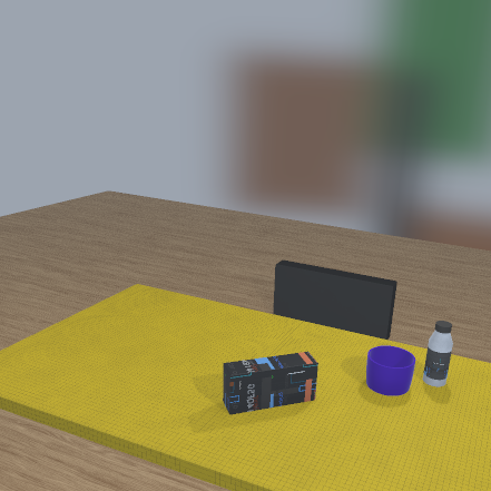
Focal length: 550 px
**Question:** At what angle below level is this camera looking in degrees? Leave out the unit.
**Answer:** 17

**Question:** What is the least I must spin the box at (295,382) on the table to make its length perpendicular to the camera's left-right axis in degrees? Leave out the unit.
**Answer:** 73

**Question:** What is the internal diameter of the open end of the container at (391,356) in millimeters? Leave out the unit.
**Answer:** 83

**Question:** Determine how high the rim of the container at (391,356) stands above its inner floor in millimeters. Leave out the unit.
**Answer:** 57

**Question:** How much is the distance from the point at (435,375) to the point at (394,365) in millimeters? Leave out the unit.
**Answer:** 81

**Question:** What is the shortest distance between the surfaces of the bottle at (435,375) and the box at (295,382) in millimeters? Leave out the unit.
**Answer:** 233

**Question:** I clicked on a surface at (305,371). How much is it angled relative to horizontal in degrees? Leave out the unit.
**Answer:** 89

